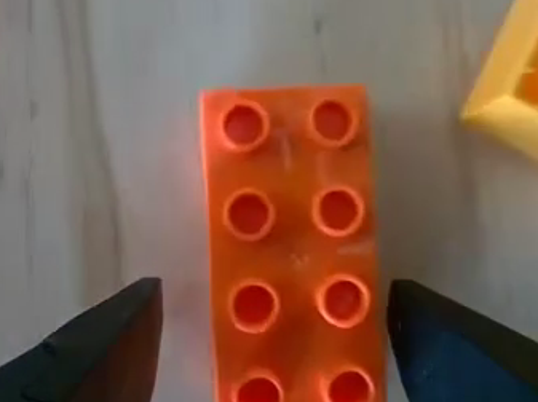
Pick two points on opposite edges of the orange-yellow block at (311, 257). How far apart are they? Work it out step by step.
True size ≈ 3.0 cm
Endpoints: (211, 262), (375, 254)
Apparent size = √((375 - 211)² + (262 - 254)²) = 164 px
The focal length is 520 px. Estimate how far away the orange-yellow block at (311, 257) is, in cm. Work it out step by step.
Depth = focal length × true size / apparent size = 520 × 3.0 / 164 = 9.5 cm
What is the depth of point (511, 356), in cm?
7.2
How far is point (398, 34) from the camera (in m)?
0.117
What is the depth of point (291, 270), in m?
0.093
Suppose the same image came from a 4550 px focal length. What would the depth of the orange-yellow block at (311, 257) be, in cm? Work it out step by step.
Depth = focal length × true size / apparent size = 4550 × 3.0 / 164 = 83.2 cm
